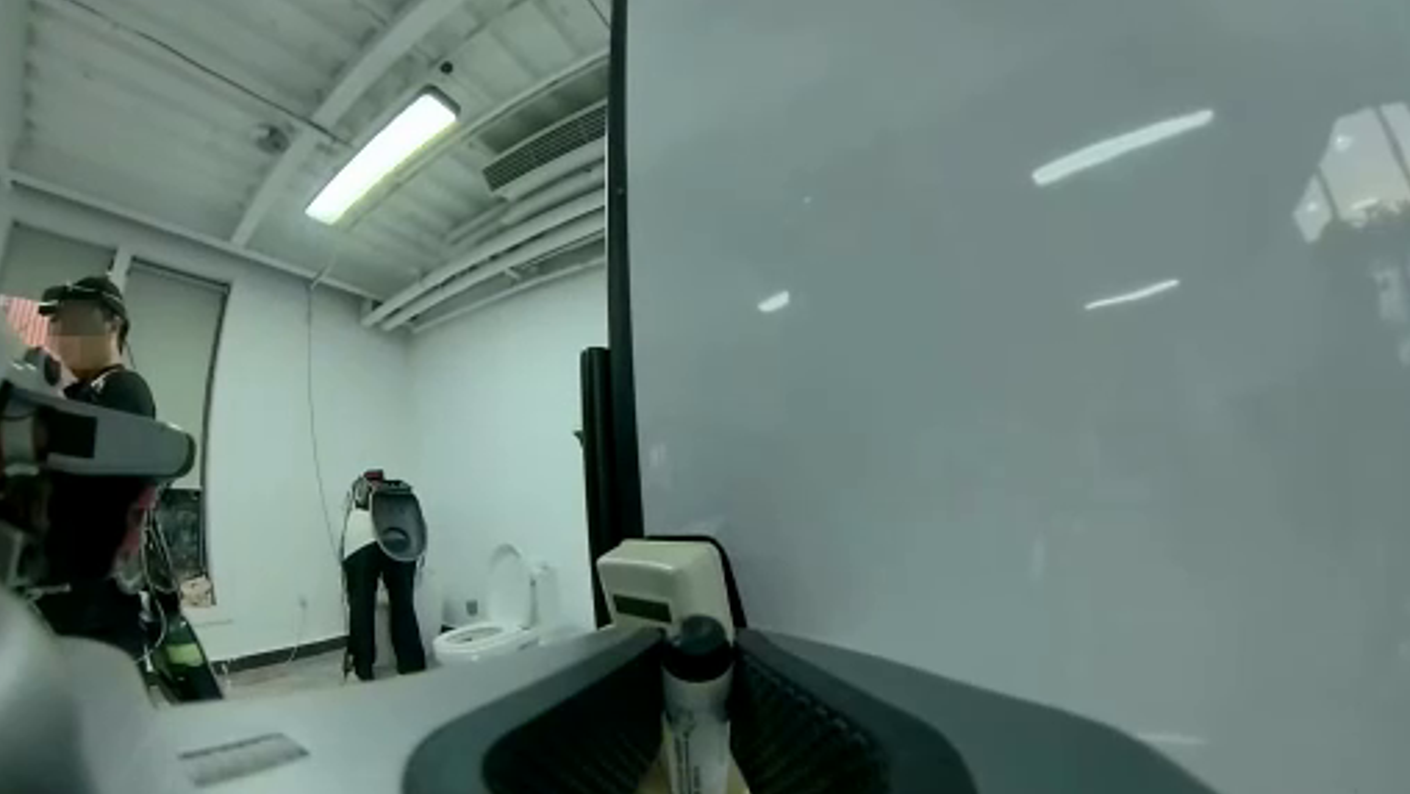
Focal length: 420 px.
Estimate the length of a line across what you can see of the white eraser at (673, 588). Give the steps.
Actual size ~ 5.6 cm
Opposite edges: (603, 588), (728, 588)
Size in the image = 728 - 603 = 125 px
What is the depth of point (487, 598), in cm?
210.1
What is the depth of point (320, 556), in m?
2.363
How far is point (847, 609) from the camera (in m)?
0.168
